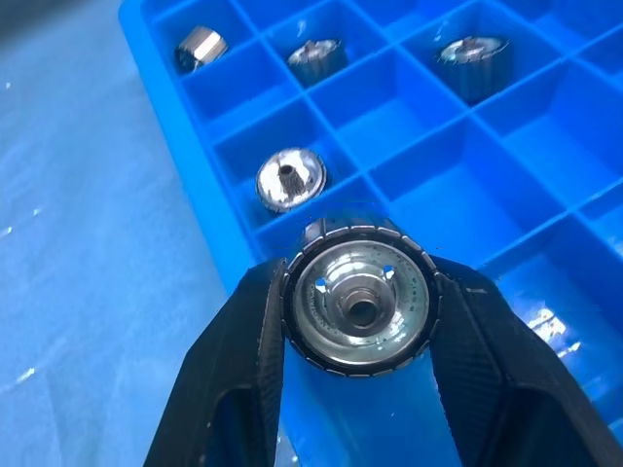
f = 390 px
How far into the scene is the metal rollers at (360, 296), counting from the camera?
Options: 0.085 metres | 0.172 metres | 0.708 metres | 0.349 metres
Answer: 0.085 metres
How far is the spot at (240, 329) from the metal rollers at (360, 296)?
Options: 0.016 metres | 0.029 metres
Answer: 0.029 metres
The spot at (570, 281) is how far from the spot at (79, 212)?
Options: 0.377 metres | 0.252 metres
Answer: 0.252 metres
